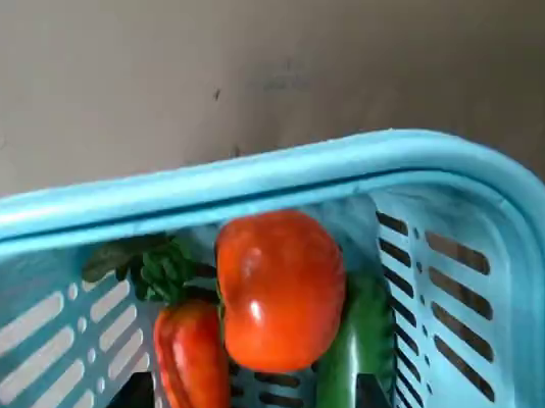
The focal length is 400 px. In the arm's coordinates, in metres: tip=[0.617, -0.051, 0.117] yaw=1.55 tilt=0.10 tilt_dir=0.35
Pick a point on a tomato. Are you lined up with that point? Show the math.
Tomato: pixel (280, 293)
Going straight down, the gripper lands at: (258, 337)
Offset right in the image ≈ 0.011 m
Offset up in the image ≈ 0.023 m
Image right, in the arm's axes = (cos(yaw), sin(yaw)) = (cos(1.55), sin(1.55)) = (0.021, 1.000)
Image up, in the arm's axes = (-sin(yaw), cos(yaw)) = (-1.000, 0.021)
Move = offset right × image right + offset up × image up = 0.011 × (0.021, 1.000) + 0.023 × (-1.000, 0.021) = (-0.023, 0.011) m
Target = tip + move = (0.617, -0.051) + (-0.023, 0.011) = (0.594, -0.040) m
Length of the move = √((-0.023)² + 0.011²) = 0.025 m
Lined up (within 0.02 m)? 0.025 ≥ 0.02, so no
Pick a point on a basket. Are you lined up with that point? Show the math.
Basket: pixel (256, 177)
Going straight down, the gripper lands at: (258, 337)
Offset right in the image ≈ 0.002 m
Offset up in the image ≈ 0.081 m
Image right, in the arm's axes = (cos(yaw), sin(yaw)) = (cos(1.55), sin(1.55)) = (0.021, 1.000)
Image up, in the arm's axes = (-sin(yaw), cos(yaw)) = (-1.000, 0.021)
Move = offset right × image right + offset up × image up = 0.002 × (0.021, 1.000) + 0.081 × (-1.000, 0.021) = (-0.081, 0.004) m
Target = tip + move = (0.617, -0.051) + (-0.081, 0.004) = (0.536, -0.047) m
Length of the move = √((-0.081)² + 0.004²) = 0.081 m
Lined up (within 0.02 m)? 0.081 ≥ 0.02, so no
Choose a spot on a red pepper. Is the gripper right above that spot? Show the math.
Red pepper: pixel (193, 368)
Going straight down, the gripper lands at: (258, 337)
Offset right in the image ≈ -0.039 m
Offset up in the image ≈ -0.033 m
Image right, in the arm's axes = (cos(yaw), sin(yaw)) = (cos(1.55), sin(1.55)) = (0.021, 1.000)
Image up, in the arm's axes = (-sin(yaw), cos(yaw)) = (-1.000, 0.021)
Move = offset right × image right + offset up × image up = -0.039 × (0.021, 1.000) + (-0.033) × (-1.000, 0.021) = (0.032, -0.040) m
Target = tip + move = (0.617, -0.051) + (0.032, -0.040) = (0.649, -0.091) m
Length of the move = √(0.032² + (-0.040)²) = 0.051 m
Lined up (within 0.02 m)? 0.051 ≥ 0.02, so no
